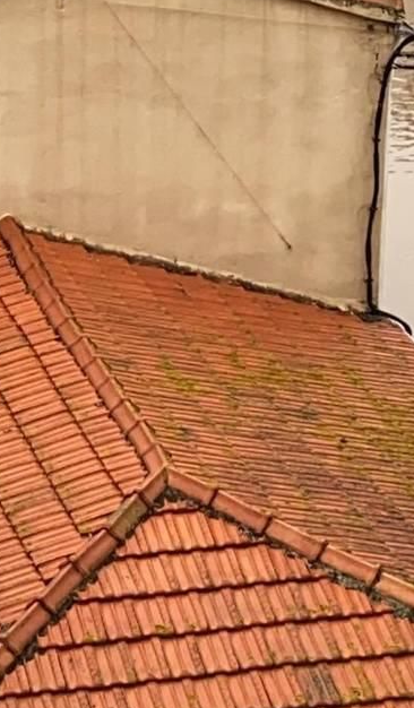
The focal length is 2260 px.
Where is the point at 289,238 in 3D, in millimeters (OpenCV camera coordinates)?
(525, -742, 14474)

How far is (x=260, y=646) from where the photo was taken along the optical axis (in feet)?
33.4

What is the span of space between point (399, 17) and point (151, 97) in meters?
1.68

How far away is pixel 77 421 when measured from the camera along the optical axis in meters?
11.7

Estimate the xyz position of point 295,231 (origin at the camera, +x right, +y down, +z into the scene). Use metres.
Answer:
(0.57, -0.79, 14.48)

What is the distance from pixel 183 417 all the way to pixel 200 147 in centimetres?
261

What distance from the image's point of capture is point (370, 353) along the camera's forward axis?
14.3 meters

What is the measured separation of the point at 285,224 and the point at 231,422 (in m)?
2.59

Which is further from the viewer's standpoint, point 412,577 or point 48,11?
point 48,11

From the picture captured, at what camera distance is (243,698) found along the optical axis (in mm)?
9955

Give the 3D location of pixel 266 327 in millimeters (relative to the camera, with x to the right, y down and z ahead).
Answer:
(367, -164, 13994)

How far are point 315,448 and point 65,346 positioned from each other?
1.47 meters

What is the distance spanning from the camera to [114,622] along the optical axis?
400 inches

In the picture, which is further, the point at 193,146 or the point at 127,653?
the point at 193,146

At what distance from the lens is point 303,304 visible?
14.7 meters

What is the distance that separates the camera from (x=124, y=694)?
991 cm

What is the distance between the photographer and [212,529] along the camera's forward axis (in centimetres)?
1064

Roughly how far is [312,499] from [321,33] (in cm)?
369

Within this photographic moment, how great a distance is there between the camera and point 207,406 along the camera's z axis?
12241 mm

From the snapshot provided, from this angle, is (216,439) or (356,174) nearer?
(216,439)

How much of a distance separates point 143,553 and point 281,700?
3.28ft
